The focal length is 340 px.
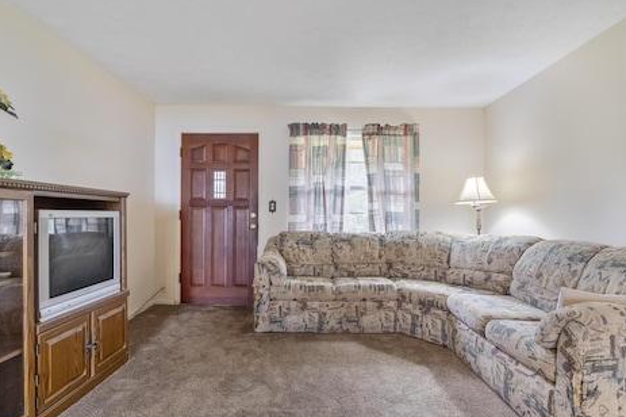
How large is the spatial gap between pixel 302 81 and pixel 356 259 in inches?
75.0

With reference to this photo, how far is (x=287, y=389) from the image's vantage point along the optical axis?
6.98ft

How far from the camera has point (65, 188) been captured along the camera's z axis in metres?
1.92

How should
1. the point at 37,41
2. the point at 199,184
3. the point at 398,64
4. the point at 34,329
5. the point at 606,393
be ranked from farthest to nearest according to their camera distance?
the point at 199,184
the point at 398,64
the point at 37,41
the point at 34,329
the point at 606,393

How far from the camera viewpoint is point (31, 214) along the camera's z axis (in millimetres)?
1734

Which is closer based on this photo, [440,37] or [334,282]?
[440,37]

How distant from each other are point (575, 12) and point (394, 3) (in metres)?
1.20

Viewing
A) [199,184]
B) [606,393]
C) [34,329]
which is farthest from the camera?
[199,184]

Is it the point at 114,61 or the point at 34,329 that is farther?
the point at 114,61

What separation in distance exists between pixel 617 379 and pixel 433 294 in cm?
154

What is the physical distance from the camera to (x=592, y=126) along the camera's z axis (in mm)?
2554

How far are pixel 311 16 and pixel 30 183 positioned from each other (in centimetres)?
188

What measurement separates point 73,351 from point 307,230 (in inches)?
95.7

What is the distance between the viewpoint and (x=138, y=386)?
2169 mm

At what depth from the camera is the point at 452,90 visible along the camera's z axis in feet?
11.6

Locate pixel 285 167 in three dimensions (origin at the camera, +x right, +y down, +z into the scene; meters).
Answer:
(-0.33, -0.50, 4.15)

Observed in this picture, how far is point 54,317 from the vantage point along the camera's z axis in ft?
6.06

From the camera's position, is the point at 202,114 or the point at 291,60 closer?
the point at 291,60

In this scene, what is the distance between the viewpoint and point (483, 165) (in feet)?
13.5

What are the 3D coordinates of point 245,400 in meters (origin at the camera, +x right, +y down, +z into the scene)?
(-0.40, 1.15, 2.01)

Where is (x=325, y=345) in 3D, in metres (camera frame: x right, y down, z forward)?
(0.11, 1.17, 2.85)

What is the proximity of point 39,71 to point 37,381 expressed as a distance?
2026 millimetres

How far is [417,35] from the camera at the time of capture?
97.9 inches
